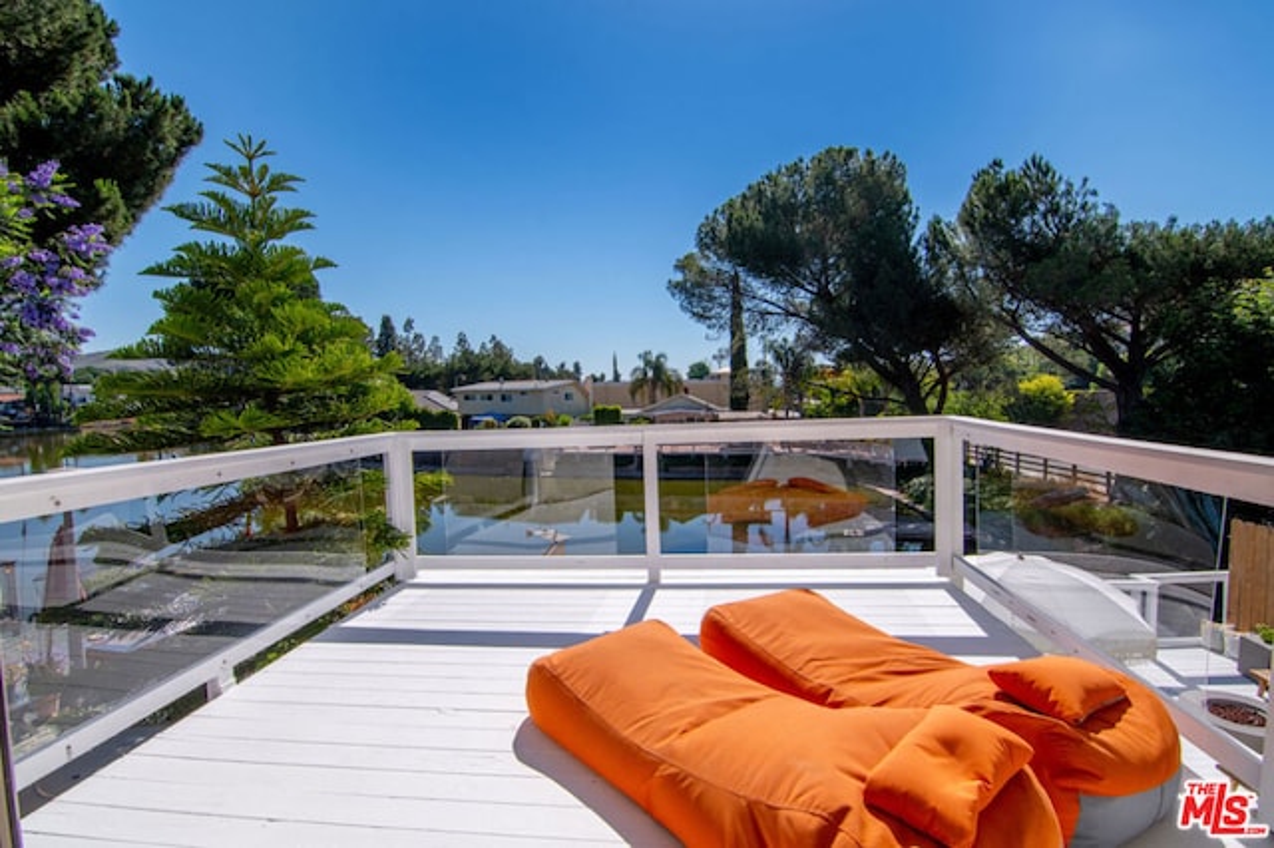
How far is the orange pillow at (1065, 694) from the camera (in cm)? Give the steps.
Opposite edges: (994, 665), (1118, 706)
Physical span ≈ 30.8 cm
Apparent span = sqrt((1118 - 994)^2 + (706 - 665)^2) = 131 px
Focal length ≈ 640 px
Distance from the camera = focal length * physical span / apparent span = 640 * 30.8 / 131 = 150.5 cm
